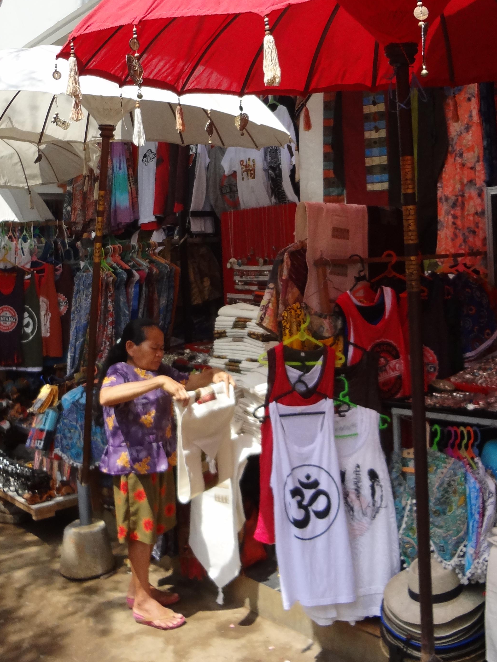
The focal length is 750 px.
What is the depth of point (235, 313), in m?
5.285
